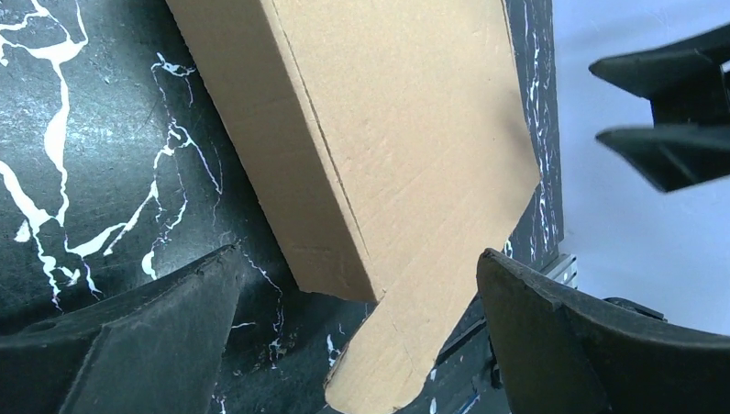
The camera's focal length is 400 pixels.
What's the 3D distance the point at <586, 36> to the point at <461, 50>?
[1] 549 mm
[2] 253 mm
[1] 549 mm
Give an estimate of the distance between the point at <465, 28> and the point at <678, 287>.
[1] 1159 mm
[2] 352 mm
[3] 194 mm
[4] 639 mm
[4] 639 mm
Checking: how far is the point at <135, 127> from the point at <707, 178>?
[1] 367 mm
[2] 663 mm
[1] 367 mm
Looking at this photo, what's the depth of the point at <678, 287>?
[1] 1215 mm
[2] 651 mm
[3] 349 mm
[2] 651 mm
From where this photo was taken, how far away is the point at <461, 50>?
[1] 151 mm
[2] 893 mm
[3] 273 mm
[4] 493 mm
[3] 273 mm
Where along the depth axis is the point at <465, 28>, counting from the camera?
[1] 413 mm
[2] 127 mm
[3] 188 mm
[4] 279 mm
[4] 279 mm
